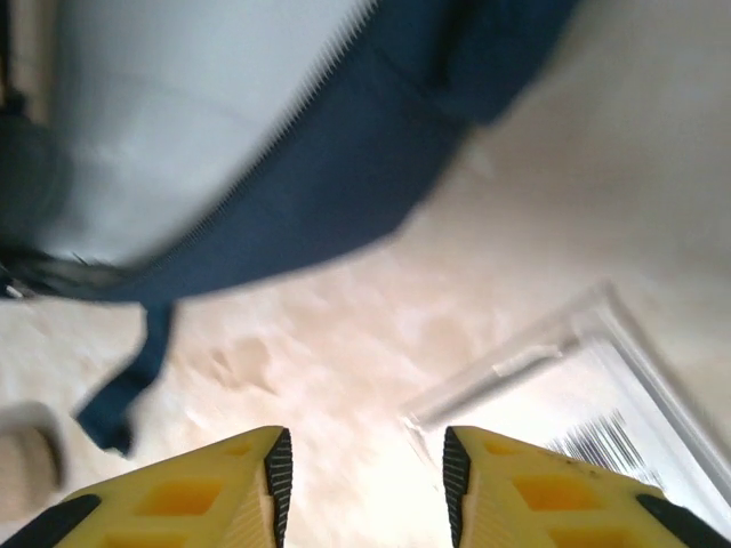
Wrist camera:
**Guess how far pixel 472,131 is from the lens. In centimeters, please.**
Roughly 15.4 centimeters from the viewpoint.

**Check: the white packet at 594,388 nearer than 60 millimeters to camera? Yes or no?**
no

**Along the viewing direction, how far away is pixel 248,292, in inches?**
Roughly 8.4 inches.

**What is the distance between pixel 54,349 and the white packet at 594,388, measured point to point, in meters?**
Looks like 0.344 meters.

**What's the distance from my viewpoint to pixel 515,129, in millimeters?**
Around 147 millimeters.

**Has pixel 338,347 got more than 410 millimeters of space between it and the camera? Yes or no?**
no

